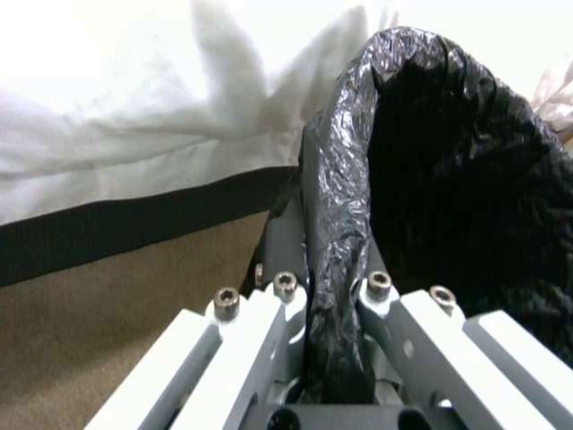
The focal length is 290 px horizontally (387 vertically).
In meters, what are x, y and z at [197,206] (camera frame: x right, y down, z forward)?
(-0.093, -0.004, 0.308)

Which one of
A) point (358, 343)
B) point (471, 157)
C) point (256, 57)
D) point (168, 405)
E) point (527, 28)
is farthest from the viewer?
point (527, 28)

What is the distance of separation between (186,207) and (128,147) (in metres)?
0.16

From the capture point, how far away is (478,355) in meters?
0.07

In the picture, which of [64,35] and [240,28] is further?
[240,28]

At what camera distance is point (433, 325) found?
0.08 metres

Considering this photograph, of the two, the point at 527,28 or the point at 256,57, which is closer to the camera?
the point at 256,57

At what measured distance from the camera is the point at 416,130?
0.552 feet

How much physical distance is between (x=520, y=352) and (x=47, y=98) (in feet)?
0.52

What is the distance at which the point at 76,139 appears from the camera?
0.12 metres

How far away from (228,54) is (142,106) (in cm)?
4.2

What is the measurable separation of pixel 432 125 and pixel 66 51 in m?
0.17

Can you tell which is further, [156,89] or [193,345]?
[156,89]

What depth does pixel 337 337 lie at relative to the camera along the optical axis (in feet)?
0.30

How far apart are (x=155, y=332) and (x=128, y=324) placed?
1.60 inches

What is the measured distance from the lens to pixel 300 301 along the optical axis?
9.4cm

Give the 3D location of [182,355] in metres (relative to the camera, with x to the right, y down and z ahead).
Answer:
(-0.026, 0.027, 0.073)

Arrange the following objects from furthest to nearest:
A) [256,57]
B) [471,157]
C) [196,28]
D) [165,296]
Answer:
[165,296] > [471,157] > [256,57] > [196,28]

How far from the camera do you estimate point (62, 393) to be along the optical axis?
383mm

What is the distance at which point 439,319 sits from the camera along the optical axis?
79 mm

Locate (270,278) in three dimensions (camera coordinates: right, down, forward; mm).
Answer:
(-5, 17, 100)

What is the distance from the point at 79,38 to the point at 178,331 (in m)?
0.08

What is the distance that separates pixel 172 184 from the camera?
204 millimetres
